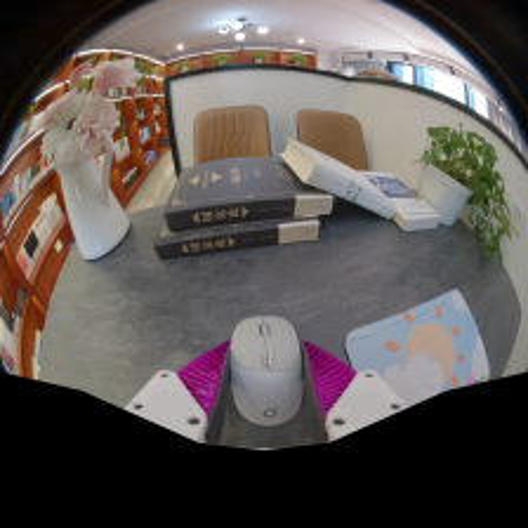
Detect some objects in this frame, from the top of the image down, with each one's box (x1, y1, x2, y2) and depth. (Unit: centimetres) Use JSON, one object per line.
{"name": "brown chair", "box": [193, 106, 271, 165], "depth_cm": 92.1}
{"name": "brown chair", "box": [297, 108, 368, 170], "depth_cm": 81.8}
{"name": "white book", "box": [280, 139, 396, 219], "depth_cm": 25.1}
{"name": "thick black book", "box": [165, 158, 332, 231], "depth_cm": 27.7}
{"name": "white book", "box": [363, 172, 441, 231], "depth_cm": 32.0}
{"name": "thick black book", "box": [156, 219, 321, 259], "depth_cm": 27.9}

